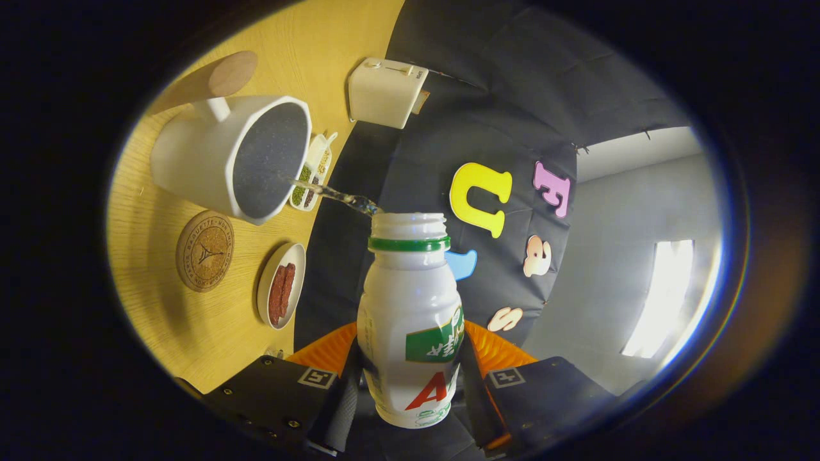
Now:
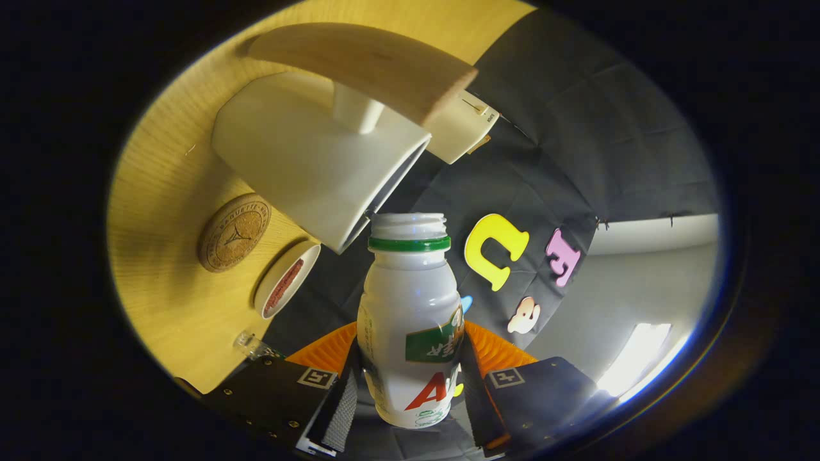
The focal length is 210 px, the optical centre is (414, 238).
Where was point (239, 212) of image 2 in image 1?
[198, 230]
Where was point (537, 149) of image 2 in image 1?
[489, 95]
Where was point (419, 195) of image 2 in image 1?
[388, 167]
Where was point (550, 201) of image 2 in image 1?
[520, 138]
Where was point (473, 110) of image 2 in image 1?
[400, 73]
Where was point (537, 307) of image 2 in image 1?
[546, 244]
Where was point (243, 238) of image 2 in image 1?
[215, 254]
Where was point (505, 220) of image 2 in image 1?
[482, 166]
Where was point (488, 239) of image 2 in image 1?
[471, 188]
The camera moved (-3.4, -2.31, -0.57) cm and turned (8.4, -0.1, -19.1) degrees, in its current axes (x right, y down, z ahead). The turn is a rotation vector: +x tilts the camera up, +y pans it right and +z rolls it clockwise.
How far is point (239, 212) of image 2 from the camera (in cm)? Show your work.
In image 1: (198, 230)
Lens distortion: too large to triangulate
Depth by eye: about 9.4 cm
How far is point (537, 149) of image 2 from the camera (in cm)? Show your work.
In image 1: (489, 95)
Lens distortion: too large to triangulate
Depth by eye: about 96.4 cm
